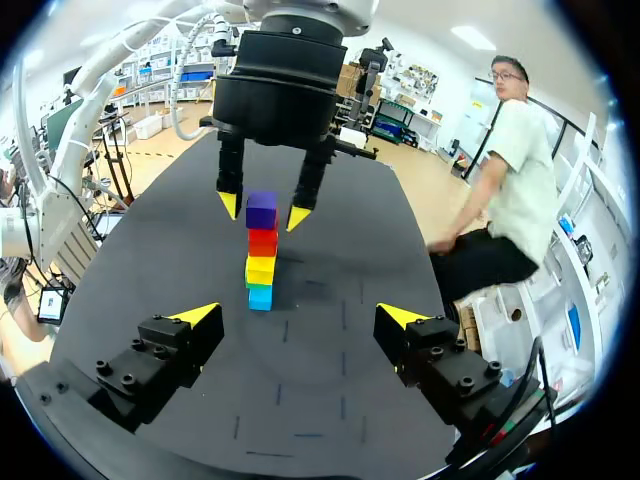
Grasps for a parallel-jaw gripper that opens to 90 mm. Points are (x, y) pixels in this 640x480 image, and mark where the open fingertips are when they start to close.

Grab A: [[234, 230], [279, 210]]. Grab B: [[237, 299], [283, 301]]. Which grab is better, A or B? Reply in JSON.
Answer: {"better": "A", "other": "misses"}

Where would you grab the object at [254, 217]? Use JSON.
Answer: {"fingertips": [[226, 221], [297, 229]]}

